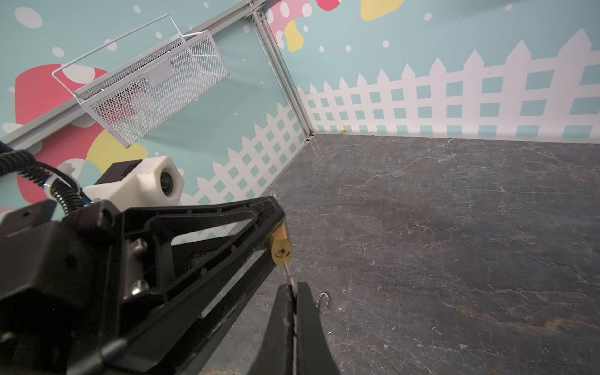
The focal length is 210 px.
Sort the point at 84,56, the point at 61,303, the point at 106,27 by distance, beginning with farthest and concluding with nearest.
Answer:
1. the point at 106,27
2. the point at 84,56
3. the point at 61,303

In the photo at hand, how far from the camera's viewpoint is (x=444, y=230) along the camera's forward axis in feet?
1.154

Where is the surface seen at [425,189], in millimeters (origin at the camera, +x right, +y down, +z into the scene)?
(261, 19, 420)

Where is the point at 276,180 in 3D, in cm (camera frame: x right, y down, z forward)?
(-6.0, 0.3, 68.5)

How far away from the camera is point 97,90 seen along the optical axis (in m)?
0.415

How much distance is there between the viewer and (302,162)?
692 millimetres

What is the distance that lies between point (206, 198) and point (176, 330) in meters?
0.588

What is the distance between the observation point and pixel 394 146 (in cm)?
54.6

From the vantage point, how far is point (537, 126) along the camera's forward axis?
40.6cm

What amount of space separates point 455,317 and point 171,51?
0.587 meters

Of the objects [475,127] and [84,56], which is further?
[475,127]

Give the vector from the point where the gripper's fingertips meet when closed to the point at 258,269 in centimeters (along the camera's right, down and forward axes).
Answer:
(-2.0, -0.3, 2.5)

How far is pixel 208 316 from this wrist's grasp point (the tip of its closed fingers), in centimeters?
4.6

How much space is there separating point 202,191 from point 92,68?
1.119 ft

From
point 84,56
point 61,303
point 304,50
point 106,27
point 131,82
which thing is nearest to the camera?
point 61,303

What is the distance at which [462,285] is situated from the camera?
292 mm

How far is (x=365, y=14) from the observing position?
468mm

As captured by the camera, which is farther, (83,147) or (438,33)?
(83,147)

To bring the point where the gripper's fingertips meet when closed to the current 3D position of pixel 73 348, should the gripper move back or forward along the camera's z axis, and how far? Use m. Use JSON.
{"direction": "back", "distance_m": 0.028}

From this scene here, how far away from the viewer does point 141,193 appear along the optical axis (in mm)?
147

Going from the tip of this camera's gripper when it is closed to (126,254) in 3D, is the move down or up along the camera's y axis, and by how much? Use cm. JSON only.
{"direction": "up", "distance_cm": 2.1}

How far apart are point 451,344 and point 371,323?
0.313ft

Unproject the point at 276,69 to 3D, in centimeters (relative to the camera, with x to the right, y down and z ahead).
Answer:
(-6.3, -34.7, 70.6)

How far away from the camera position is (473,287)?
0.286 m

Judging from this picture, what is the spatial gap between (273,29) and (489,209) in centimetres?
68.9

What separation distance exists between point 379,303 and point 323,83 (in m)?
0.577
